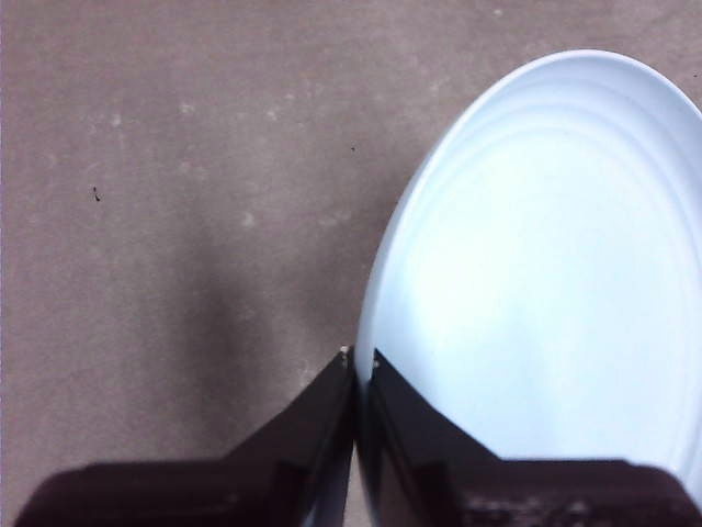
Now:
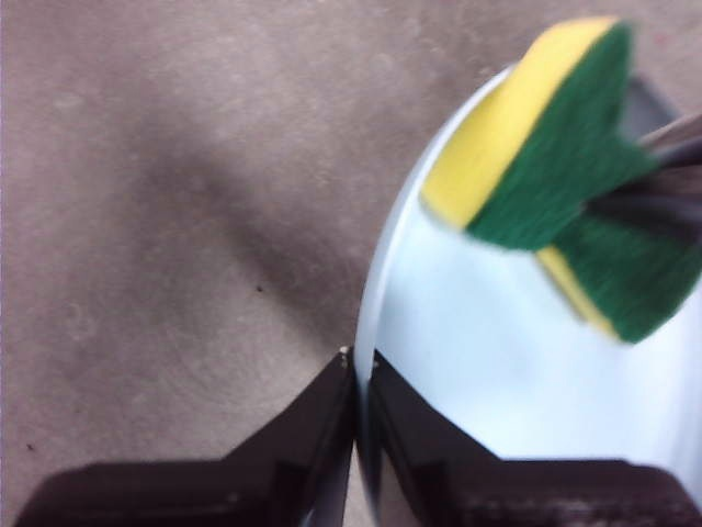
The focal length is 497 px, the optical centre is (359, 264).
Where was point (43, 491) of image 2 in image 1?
on the gripper
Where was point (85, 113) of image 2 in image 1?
[337, 232]
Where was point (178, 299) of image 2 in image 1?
hidden
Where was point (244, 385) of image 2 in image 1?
hidden
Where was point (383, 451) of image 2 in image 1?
on the gripper
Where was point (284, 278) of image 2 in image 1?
hidden
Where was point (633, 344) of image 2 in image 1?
out of view
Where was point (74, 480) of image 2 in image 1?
on the gripper
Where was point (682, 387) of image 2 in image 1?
out of view
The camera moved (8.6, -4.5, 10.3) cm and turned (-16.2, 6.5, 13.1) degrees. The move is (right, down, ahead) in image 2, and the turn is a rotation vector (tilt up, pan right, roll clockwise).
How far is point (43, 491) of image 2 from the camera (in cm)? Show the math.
Match in image 1: it moves with the camera, so can't triangulate
Estimated depth ~ 5.5 cm
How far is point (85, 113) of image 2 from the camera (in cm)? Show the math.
Match in image 1: (337, 232)
Lens distortion: small
Without the rotation = (337, 232) rotated by (16.2, -6.5, -13.1) degrees = (253, 97)
Parallax in x = 253 - 85 = 168 px
Pixels from centre = 253 - 359 = -106 px
Depth = (focal length * move right - pixels from centre * move ahead) / parallax = (497 * 8.6 - (-106) * 10.3) / 168 = (4274.2 - (-1091.8)) / 168 = 5366 / 168 = 31.9 cm
